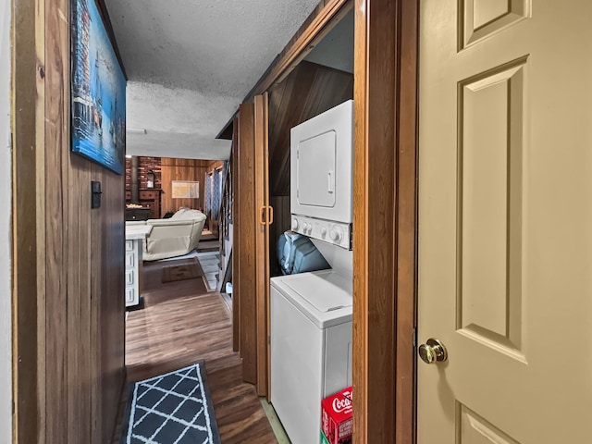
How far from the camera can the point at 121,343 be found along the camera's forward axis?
1.96 meters

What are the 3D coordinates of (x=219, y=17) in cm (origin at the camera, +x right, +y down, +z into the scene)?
(-34, -91, 121)

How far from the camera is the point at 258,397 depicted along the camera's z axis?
1.95 m

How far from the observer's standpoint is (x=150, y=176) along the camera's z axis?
9.16 metres

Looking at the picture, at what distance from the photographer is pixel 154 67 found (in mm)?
1686

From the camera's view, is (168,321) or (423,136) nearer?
(423,136)

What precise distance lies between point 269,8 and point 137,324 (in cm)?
324

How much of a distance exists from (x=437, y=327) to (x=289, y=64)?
1.40 m

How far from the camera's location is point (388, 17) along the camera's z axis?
873 millimetres

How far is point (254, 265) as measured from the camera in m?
1.99

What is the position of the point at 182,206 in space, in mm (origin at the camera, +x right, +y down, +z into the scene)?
(-4010, -540, 9664)

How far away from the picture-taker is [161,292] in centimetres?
403

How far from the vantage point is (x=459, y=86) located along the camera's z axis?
71 cm

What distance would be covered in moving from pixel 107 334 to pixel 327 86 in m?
2.09

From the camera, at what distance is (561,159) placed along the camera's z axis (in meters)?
0.53

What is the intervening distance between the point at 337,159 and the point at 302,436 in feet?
4.64

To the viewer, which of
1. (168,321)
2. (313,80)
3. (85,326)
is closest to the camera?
(85,326)

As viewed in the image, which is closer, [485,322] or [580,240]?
[580,240]

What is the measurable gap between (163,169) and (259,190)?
8778 millimetres

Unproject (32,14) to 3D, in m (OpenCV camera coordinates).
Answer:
(-0.55, -0.44, 0.57)

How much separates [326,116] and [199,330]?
261cm

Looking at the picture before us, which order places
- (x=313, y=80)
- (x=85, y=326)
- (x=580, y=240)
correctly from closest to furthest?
(x=580, y=240), (x=85, y=326), (x=313, y=80)

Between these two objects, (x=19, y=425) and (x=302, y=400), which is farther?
(x=302, y=400)
